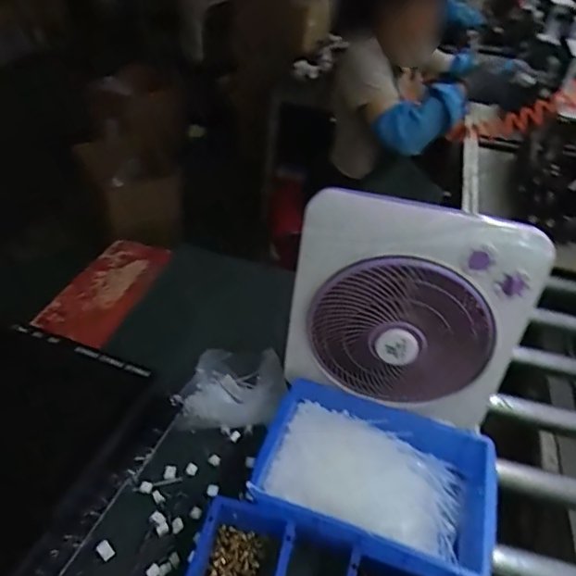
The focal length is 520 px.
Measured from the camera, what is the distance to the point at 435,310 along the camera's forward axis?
28.62 inches

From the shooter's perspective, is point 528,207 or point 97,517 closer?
point 97,517

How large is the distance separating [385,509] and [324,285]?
0.311m

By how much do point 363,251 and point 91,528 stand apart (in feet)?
1.624

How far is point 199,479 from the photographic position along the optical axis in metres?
0.752

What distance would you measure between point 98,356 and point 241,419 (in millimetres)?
237

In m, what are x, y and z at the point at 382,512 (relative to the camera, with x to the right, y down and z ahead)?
(0.124, 0.293, 0.685)

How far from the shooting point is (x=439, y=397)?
32.06 inches

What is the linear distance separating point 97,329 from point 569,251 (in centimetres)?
117.3

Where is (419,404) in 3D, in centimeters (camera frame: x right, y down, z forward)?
(20.7, 18.4, 83.1)

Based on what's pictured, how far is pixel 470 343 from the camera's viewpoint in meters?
0.744

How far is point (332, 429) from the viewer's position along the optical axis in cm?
76.6

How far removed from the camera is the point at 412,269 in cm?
69.9

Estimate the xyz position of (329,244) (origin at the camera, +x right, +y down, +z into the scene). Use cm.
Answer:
(5.7, -6.0, 72.7)

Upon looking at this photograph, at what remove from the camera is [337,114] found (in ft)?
5.248

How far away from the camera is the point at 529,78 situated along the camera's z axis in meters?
1.363

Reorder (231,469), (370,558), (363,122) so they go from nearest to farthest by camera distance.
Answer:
(370,558) < (231,469) < (363,122)

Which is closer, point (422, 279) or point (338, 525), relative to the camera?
point (338, 525)

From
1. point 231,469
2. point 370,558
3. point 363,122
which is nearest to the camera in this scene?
point 370,558

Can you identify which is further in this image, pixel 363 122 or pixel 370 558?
pixel 363 122

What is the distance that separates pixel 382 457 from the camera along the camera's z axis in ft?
2.403

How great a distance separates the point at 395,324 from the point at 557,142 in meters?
1.085

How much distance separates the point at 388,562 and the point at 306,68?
2.124m
